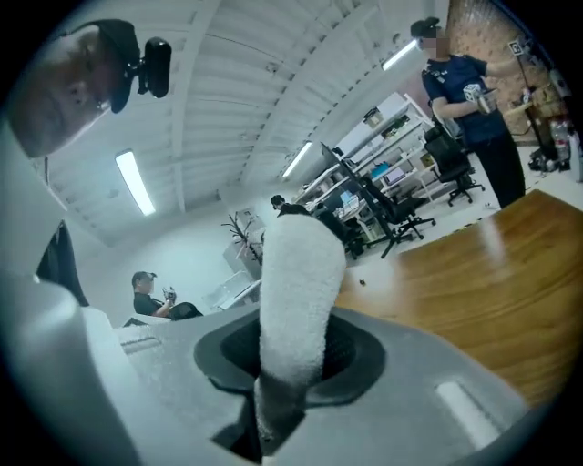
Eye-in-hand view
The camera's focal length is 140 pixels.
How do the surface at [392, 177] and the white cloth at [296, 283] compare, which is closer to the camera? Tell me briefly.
The nearer one is the white cloth at [296, 283].
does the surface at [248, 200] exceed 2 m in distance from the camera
yep
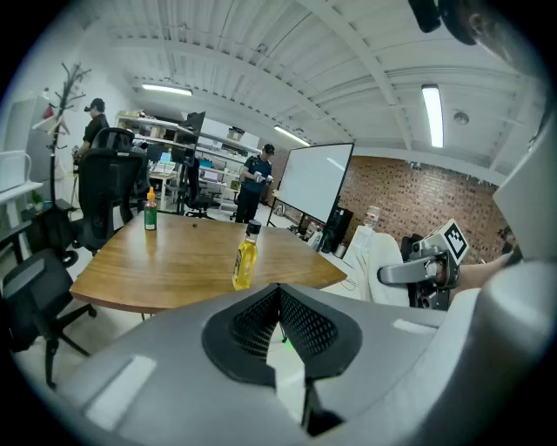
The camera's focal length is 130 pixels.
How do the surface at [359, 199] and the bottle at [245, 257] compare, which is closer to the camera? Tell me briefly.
The nearer one is the bottle at [245, 257].
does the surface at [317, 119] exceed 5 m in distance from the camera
nope
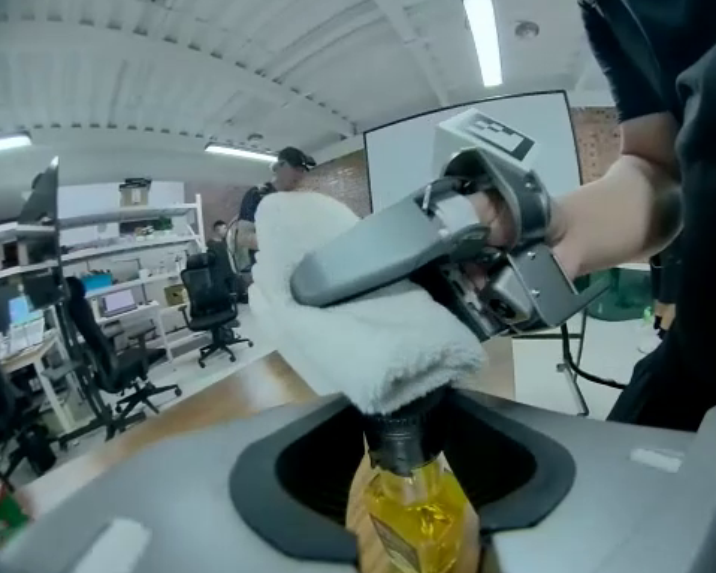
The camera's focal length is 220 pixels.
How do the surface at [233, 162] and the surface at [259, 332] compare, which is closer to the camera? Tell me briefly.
The nearer one is the surface at [259, 332].
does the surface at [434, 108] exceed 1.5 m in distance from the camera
yep
